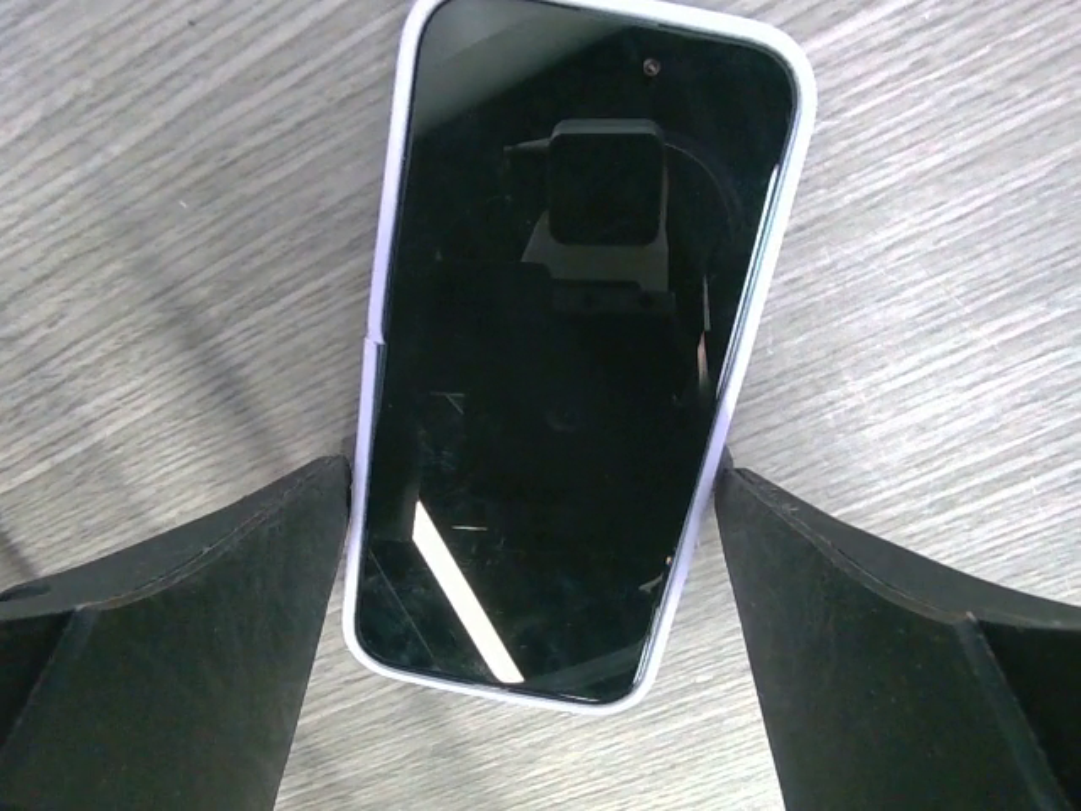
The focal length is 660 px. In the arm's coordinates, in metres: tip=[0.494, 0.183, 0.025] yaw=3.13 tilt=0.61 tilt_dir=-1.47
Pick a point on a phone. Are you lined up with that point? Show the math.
Phone: pixel (595, 156)
Where the gripper would land, going straight down: (530, 484)
Error right in the picture ≈ 0.012 m
Error up in the picture ≈ 0.070 m
Picture right, in the arm's axes = (cos(yaw), sin(yaw)) = (cos(3.13), sin(3.13)) = (-1.000, 0.012)
Picture up, in the arm's axes = (-sin(yaw), cos(yaw)) = (-0.012, -1.000)
Move = error right × picture right + error up × picture up = 0.012 × (-1.000, 0.012) + 0.070 × (-0.012, -1.000) = (-0.013, -0.070) m
Target = tip + move = (0.494, 0.183) + (-0.013, -0.070) = (0.481, 0.113) m
Distance to move = √((-0.013)² + (-0.070)²) = 0.071 m
Lined up (within 0.02 m)? 0.071 ≥ 0.02, so no
